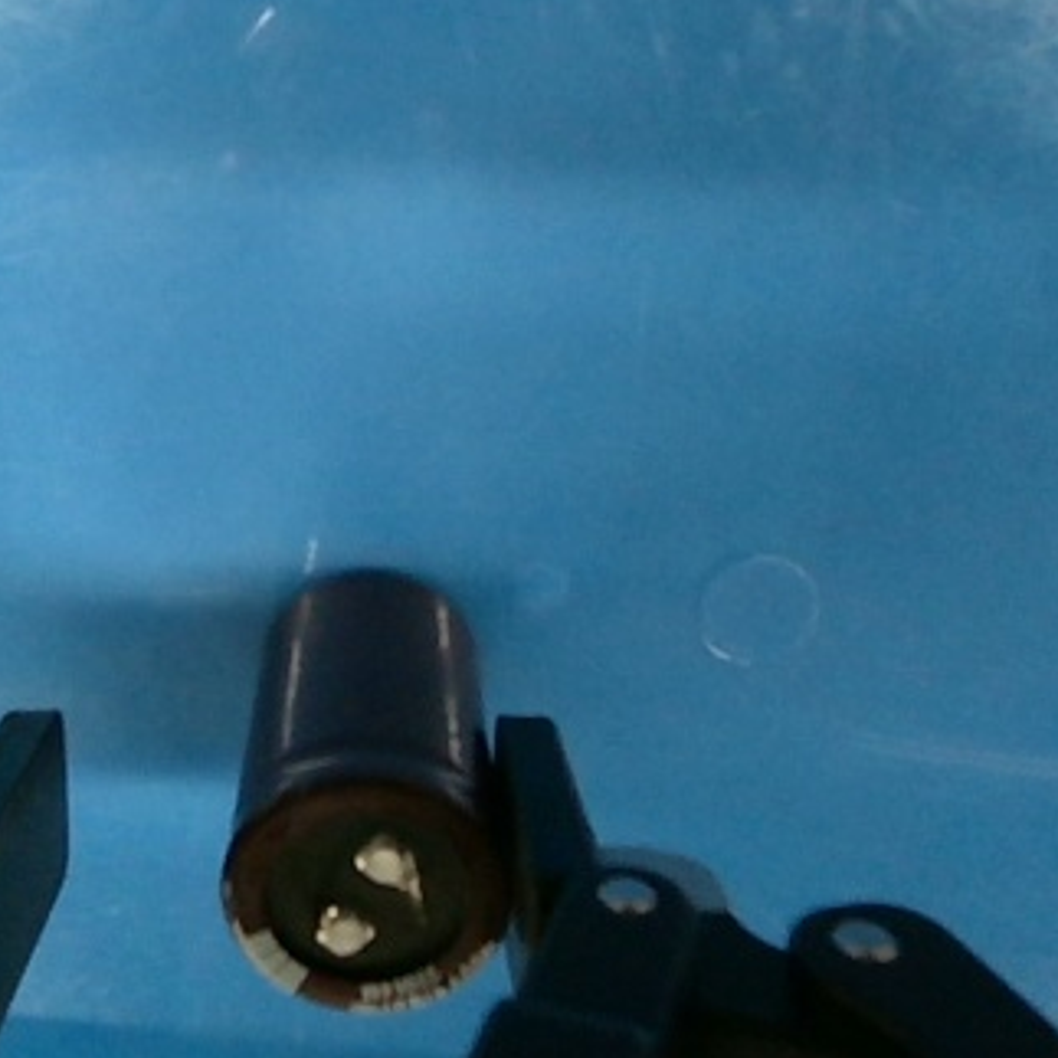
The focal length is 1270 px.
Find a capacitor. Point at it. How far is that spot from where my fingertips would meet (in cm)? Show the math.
Where the fingertips would meet: pixel (274, 824), depth ≈ 16.4 cm
Capacitor: pixel (365, 777), depth ≈ 13.0 cm
Forward = object depth - fingertip depth = 13.0 - 16.4 = -3.4 cm
Right of the fingertips ≈ 1.1 cm
Down from the fingertips ≈ -1.8 cm
Straight-line distance = √(forward² + right² + down²) = √((-3.4)² + 1.1² + (-1.8)²) = 4.0 cm
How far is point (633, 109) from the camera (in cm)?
15.3
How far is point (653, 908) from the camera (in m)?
0.113
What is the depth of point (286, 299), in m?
0.160
